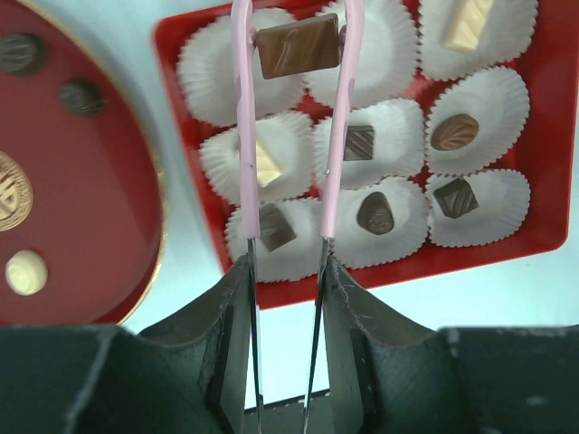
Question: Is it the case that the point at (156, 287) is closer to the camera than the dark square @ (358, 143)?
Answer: Nope.

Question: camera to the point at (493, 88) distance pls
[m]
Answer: The camera is 0.26 metres from the point at (493, 88).

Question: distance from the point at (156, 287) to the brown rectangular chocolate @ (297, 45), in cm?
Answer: I'd say 26 centimetres.

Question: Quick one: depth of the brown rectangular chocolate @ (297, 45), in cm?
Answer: 14 centimetres.

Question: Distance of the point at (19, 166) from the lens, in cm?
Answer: Roughly 28 centimetres.

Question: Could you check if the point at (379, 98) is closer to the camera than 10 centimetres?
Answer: Nope.

